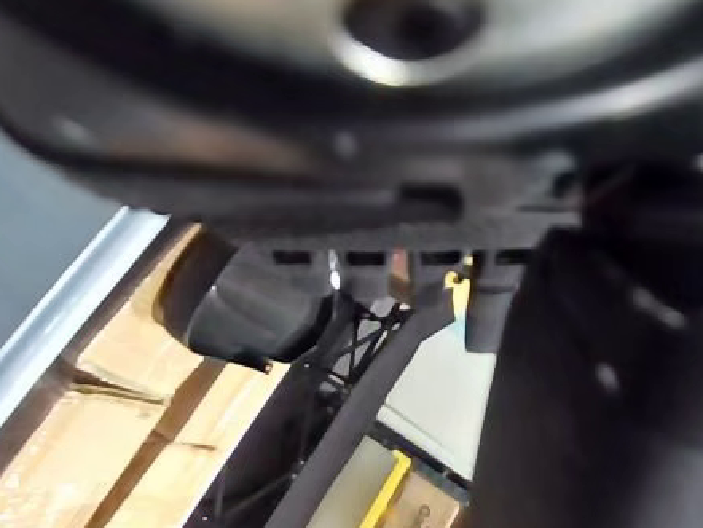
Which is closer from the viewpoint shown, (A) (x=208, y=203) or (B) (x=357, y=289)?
(A) (x=208, y=203)

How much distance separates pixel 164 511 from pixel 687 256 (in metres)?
0.72

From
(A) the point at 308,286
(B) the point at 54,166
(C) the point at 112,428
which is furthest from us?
(C) the point at 112,428

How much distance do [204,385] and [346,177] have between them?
1.900 feet

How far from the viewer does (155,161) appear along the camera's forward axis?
0.191ft

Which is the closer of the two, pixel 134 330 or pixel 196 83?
pixel 196 83

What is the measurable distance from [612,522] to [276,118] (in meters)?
0.05

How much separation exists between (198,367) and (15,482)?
202 mm

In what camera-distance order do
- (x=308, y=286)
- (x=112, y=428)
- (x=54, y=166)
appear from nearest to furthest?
(x=54, y=166), (x=308, y=286), (x=112, y=428)

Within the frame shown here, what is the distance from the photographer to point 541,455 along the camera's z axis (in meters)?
0.05

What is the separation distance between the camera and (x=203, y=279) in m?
0.45

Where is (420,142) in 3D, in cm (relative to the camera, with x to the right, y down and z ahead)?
(0.7, -1.2, 5.0)

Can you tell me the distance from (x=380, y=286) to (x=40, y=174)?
397mm

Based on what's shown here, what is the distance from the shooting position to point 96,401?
1.491 feet

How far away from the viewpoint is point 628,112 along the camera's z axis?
0.148 feet

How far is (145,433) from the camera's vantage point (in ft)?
1.79

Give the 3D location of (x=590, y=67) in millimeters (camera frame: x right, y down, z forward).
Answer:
(22, -18, 44)

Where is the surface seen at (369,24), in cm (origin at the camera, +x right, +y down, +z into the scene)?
(0.2, -2.1, 4.7)

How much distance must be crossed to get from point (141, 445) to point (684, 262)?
61.0 centimetres

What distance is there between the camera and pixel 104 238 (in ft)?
1.28

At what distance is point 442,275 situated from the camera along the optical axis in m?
0.13

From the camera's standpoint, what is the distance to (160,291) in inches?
18.02

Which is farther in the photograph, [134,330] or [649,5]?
[134,330]
